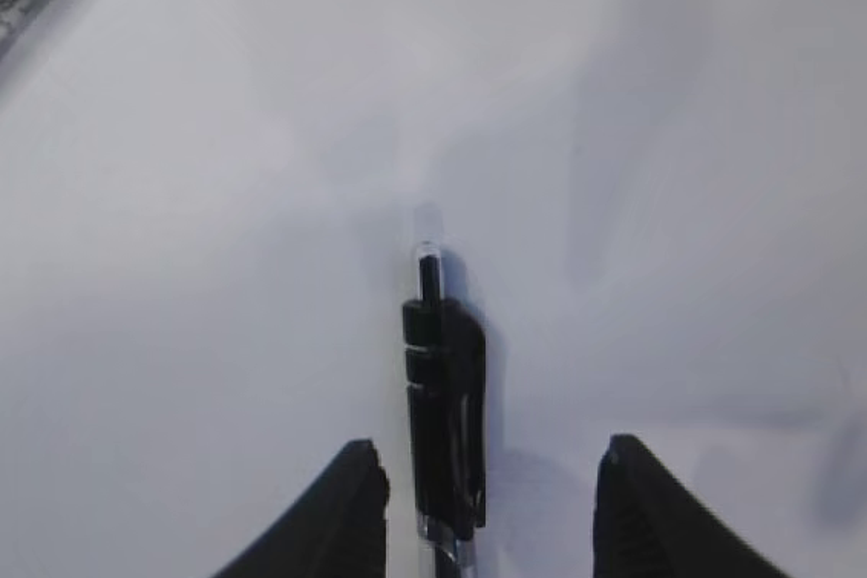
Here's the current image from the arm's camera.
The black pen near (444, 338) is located 3 cm from the end effector's fingertips.
